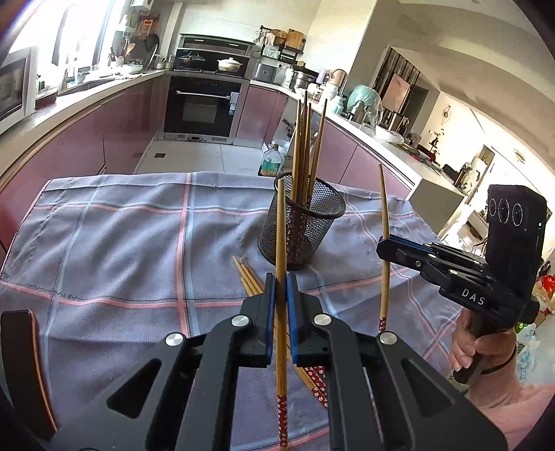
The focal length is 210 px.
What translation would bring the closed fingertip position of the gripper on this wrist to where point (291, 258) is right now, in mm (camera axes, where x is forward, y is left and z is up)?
(133, -15, -9)

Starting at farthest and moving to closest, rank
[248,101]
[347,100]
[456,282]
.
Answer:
[248,101] → [347,100] → [456,282]

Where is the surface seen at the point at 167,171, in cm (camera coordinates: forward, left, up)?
(158.7, 94.1, 44.2)

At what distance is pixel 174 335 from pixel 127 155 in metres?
1.519

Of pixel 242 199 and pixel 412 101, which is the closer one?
pixel 242 199

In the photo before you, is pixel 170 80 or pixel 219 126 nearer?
pixel 170 80

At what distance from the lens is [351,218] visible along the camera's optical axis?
1.334 ft

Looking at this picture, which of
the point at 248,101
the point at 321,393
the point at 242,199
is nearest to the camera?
the point at 321,393

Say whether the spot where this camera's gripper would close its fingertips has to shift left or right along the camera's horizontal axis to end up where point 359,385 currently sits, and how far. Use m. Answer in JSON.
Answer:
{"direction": "right", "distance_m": 0.023}

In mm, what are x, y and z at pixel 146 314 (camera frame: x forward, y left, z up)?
(165, 129, -89)

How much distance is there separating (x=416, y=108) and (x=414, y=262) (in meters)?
4.747

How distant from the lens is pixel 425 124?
350.8cm

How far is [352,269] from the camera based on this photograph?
0.306 m

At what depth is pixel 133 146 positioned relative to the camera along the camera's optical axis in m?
1.227

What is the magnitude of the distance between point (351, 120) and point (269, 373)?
1.476 metres

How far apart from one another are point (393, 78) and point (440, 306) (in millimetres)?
3885

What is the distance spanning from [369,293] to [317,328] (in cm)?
23.9

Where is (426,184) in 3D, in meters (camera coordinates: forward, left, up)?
(0.701, -0.592, 0.158)

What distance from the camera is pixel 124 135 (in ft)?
3.185

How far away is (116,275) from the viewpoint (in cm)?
17.8

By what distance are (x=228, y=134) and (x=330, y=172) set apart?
4.908ft

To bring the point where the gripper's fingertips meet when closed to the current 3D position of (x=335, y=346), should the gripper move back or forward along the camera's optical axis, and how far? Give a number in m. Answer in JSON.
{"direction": "back", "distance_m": 0.067}

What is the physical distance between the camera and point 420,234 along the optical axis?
1.549ft

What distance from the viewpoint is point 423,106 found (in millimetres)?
3198

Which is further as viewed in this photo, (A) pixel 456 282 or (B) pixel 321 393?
(B) pixel 321 393

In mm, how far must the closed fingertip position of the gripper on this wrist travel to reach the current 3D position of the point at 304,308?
44

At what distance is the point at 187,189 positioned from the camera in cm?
32.0
